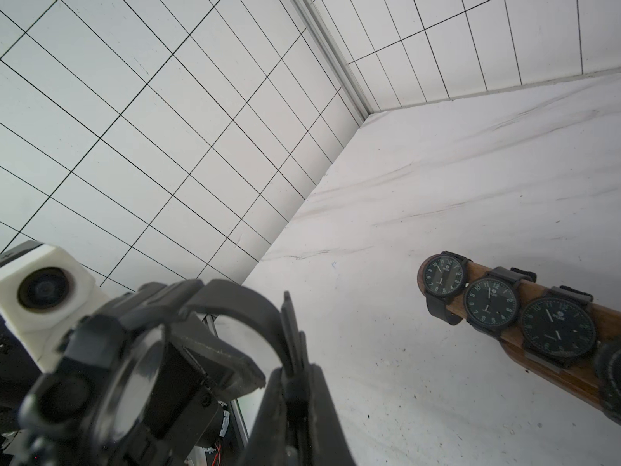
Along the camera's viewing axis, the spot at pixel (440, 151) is 51 centimetres out.
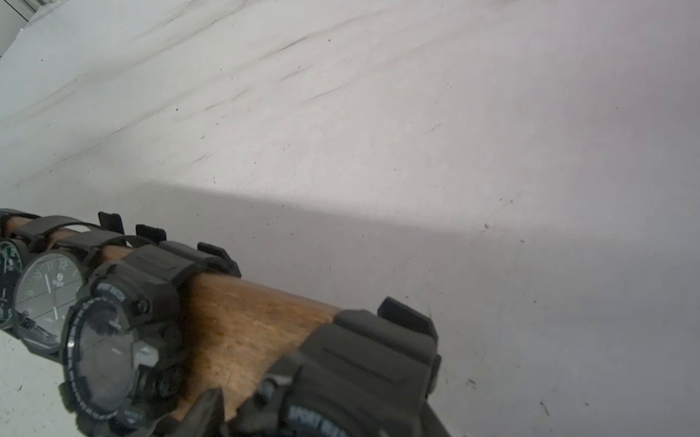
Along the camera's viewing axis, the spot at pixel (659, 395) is 16 centimetres out.
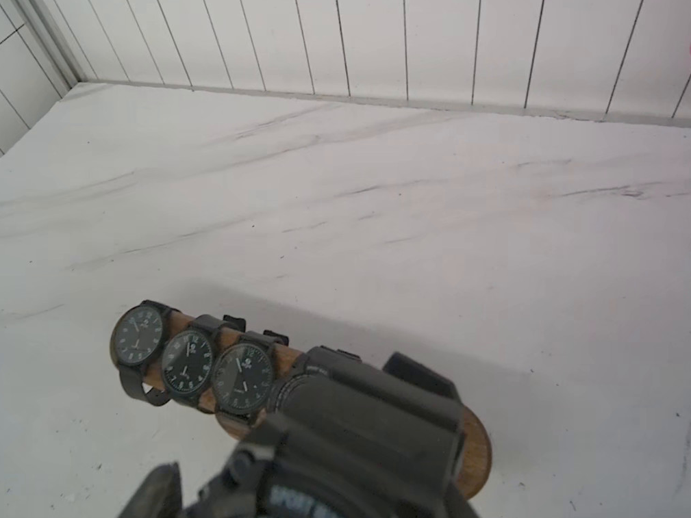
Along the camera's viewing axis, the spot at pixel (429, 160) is 50 centimetres out.
